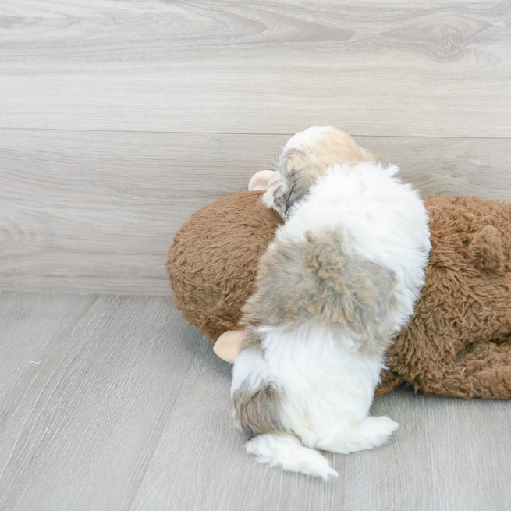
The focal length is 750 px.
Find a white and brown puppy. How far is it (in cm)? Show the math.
Position in the image: (328, 306)
Endpoints: (296, 471), (359, 150)
Apparent span = √((359 - 296)² + (471 - 150)²) = 327 px
Actual span ≈ 27.0 cm
Depth = focal length · actual span / apparent span = 750 · 27.0 / 327 = 61.9 cm
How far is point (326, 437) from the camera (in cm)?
61.5
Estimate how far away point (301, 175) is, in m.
0.635
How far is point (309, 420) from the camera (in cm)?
61.3
